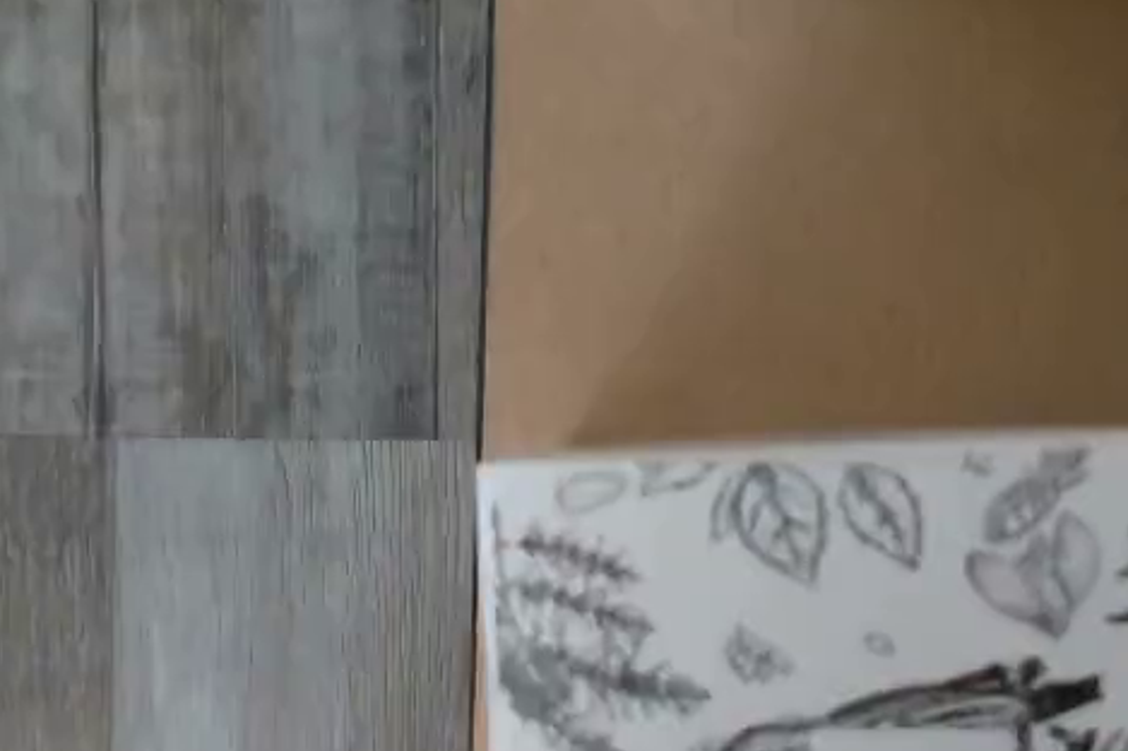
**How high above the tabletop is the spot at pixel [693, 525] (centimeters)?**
It's 18.2 centimetres up.

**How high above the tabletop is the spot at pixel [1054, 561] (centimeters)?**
Its height is 18.4 centimetres.

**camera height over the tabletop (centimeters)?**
The camera is at 29.4 centimetres.

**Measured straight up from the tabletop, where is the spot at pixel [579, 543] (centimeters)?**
Its height is 18.1 centimetres.

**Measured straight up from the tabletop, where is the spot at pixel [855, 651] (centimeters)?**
Its height is 18.4 centimetres.

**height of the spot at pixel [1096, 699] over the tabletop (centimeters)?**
It's 18.5 centimetres up.

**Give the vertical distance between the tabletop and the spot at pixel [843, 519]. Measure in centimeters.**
It's 18.3 centimetres up.

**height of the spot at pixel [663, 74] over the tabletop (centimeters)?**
Its height is 0.0 centimetres.

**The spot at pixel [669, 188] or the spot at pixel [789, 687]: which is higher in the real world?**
It's the spot at pixel [789, 687].

